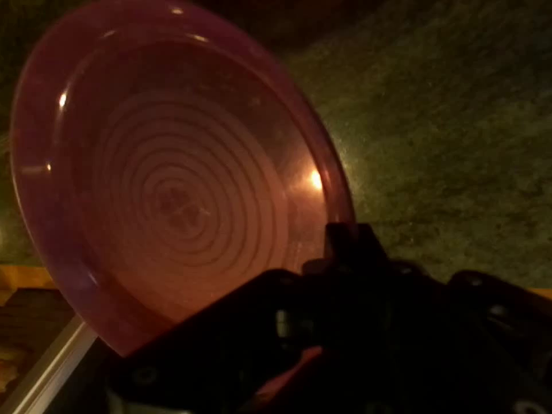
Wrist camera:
Out of the counter near 473,173 and the purple plate near 180,178, which one is the farther away?
A) the counter
B) the purple plate
A
Depth to point 203,298, please.
A) 49.8 centimetres
B) 24.3 centimetres
C) 101.7 centimetres
B
What's the 3D distance the purple plate near 180,178 to the counter near 473,173?
A) 5.6 centimetres
B) 24.1 centimetres
C) 50.1 centimetres
D) 11.6 centimetres
B
Please report the distance between the lens and point 114,92.
A) 14.1 centimetres
B) 20.0 centimetres
C) 10.0 centimetres
D) 28.5 centimetres
B
Work out how far point 188,140 is from the camera's viewpoint.
A) 31.5 centimetres
B) 12.8 centimetres
C) 20.1 centimetres
D) 8.1 centimetres
C
what depth is point 525,81 at
A) 15.1 centimetres
B) 7.6 centimetres
C) 29.9 centimetres
C
I'd like to know how much farther point 30,397 is than point 218,260 from where the camera is.
A) 1218.9 centimetres
B) 581.0 centimetres
C) 132.0 centimetres
D) 277.0 centimetres
C
Find out if point 485,134 is farther than 80 centimetres from the camera
A) No
B) Yes
A
